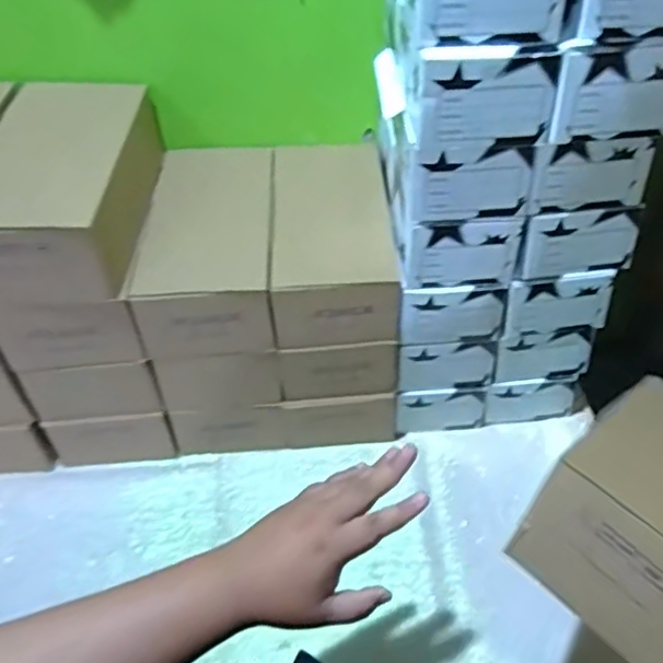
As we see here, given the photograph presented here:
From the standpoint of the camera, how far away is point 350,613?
0.525m

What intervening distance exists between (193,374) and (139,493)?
197 mm

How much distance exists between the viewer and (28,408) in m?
0.834

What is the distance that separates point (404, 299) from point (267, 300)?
0.148m

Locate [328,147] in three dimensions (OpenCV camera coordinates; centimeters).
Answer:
(-0.2, -25.2, 88.5)

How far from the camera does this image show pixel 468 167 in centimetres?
60.7

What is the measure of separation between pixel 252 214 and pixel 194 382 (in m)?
0.208

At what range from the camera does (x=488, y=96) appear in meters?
0.539

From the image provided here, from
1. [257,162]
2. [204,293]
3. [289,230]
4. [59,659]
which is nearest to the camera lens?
[59,659]

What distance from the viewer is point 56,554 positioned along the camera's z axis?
2.799ft

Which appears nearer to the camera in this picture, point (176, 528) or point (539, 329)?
point (539, 329)

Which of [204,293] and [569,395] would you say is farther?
[569,395]

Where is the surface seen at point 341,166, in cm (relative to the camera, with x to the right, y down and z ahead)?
(1.5, -21.6, 85.0)

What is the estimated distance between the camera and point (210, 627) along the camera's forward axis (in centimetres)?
50.4

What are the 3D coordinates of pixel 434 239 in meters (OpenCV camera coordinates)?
(0.108, -0.096, 0.669)

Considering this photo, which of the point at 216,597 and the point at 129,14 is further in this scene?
the point at 129,14

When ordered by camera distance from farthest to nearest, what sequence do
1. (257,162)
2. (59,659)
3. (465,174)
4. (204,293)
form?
(257,162), (204,293), (465,174), (59,659)

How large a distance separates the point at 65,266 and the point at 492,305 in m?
0.445

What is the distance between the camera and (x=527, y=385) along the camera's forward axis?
866mm

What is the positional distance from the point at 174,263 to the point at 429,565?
459 millimetres

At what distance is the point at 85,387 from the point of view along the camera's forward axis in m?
0.807

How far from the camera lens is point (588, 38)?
51.5 centimetres

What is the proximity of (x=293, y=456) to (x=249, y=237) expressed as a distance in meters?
0.314
